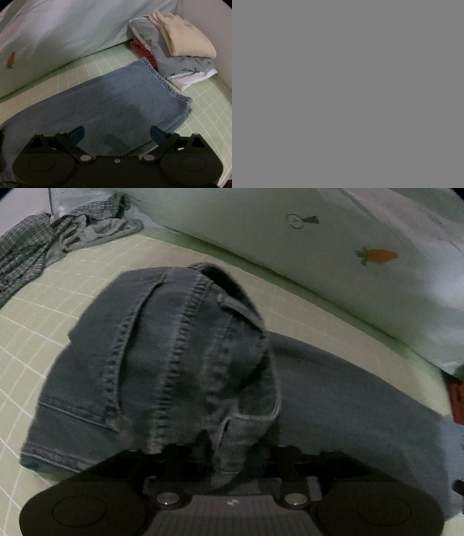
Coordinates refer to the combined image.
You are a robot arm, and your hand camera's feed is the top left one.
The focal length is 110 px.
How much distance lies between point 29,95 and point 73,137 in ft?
1.207

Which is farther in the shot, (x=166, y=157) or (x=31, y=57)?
(x=31, y=57)

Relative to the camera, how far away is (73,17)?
0.787 ft

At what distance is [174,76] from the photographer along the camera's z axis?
0.275m

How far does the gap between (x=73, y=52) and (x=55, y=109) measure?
234 mm

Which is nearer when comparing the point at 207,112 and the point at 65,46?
the point at 207,112

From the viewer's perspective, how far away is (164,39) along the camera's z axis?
261mm

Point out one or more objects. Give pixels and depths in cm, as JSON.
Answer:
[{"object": "green gridded mat", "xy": [203, 110], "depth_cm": 22.6}]

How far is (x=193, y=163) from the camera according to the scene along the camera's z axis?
4.2cm

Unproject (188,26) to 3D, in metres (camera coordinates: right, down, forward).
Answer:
(0.249, -0.264, 0.253)

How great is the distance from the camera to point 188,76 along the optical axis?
264 mm

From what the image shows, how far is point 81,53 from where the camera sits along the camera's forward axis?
383 millimetres

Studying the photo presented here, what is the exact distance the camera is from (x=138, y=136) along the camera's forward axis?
0.196m

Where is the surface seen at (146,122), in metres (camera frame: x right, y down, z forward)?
(0.058, 0.046, 0.214)

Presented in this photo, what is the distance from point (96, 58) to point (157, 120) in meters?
0.333

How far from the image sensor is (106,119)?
22.6 centimetres

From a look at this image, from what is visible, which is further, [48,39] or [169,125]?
[48,39]

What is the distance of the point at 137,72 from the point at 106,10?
24.8 centimetres
